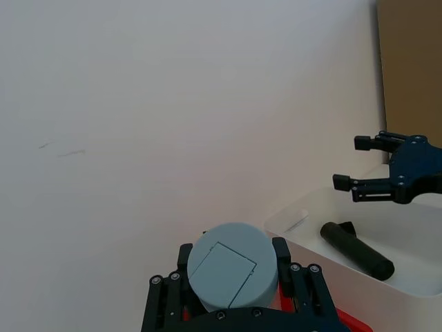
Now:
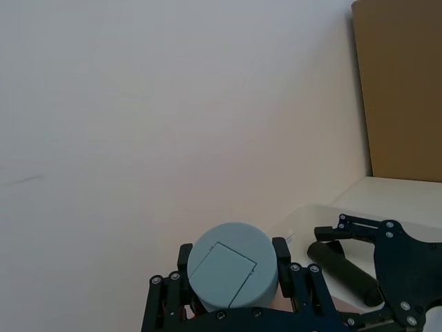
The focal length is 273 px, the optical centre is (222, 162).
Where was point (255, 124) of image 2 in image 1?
[274, 109]
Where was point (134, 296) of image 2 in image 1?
[160, 261]
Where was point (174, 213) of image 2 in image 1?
[197, 189]
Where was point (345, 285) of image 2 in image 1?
[355, 261]
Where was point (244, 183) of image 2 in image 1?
[262, 165]
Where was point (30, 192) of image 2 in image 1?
[74, 164]
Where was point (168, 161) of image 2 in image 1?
[193, 141]
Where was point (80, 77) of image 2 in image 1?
[117, 62]
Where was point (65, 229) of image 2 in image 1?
[103, 198]
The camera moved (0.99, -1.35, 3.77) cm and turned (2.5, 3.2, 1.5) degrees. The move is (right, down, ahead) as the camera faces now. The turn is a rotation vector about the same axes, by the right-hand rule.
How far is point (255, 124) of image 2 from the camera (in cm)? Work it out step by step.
Same point in image 1: (274, 109)
Lens distortion: small
Without the rotation = (274, 109) rotated by (-2.5, -3.2, -1.5) degrees = (257, 121)
Parallax in y = 121 - 124 = -3 px, too small to triangulate
Depth by eye ≈ 59.5 cm
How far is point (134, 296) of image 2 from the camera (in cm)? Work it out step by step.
Same point in image 1: (160, 261)
Lens distortion: small
Without the rotation = (160, 261) rotated by (-2.5, -3.2, -1.5) degrees = (145, 278)
Parallax in y = 278 - 296 = -18 px
Pixels from centre = 278 - 162 = 116 px
Depth = (focal length · move down - pixels from centre · move ahead) / parallax = (273 · (-1.35) - 116 · 3.77) / (-18) = (-368.55 - 437.32) / (-18) = -805.87 / (-18) = 44.8 cm
